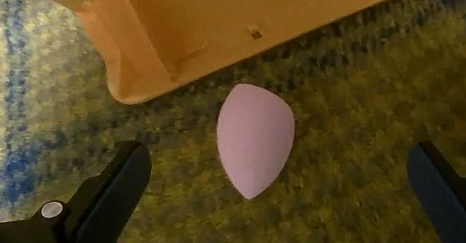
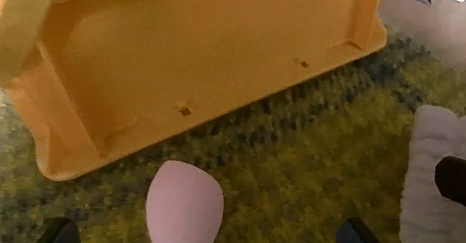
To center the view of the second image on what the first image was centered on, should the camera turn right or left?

Left

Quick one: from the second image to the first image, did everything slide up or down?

Up

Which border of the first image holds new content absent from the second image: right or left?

Left

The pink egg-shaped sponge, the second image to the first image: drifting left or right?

Right

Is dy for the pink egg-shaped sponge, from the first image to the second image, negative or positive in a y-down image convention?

Positive

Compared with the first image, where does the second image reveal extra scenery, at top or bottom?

Top

